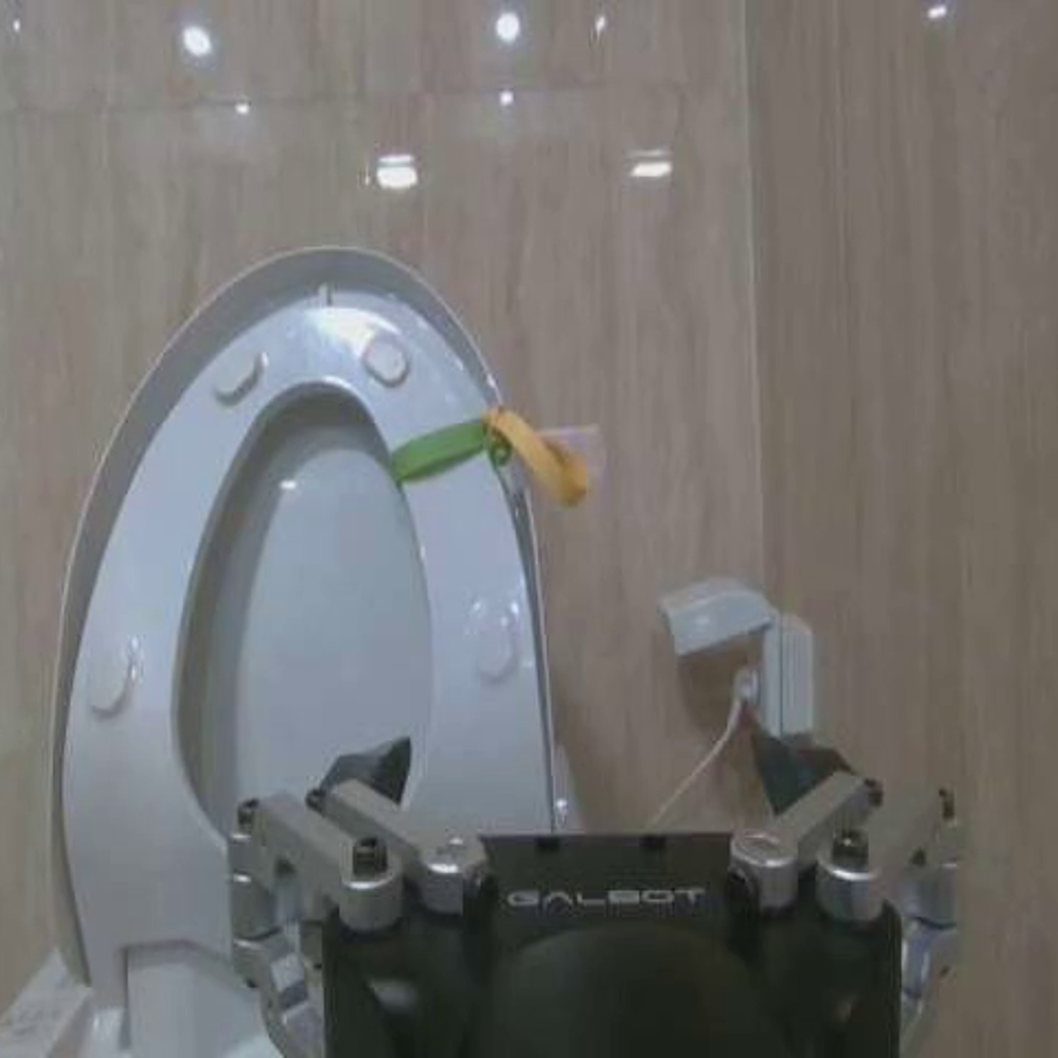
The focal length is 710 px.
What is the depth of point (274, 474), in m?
0.628
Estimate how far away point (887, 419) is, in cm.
61.0
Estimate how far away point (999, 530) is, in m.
0.472
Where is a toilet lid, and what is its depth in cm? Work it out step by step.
Location: (278, 611)
Edges: (62, 632), (536, 590)
Size in the image = √((536 − 62)² + (632 − 590)²) = 476 px
True size ≈ 37.7 cm
Depth = focal length × true size ÷ size in the image = 710 × 37.7 ÷ 476 = 56.2 cm
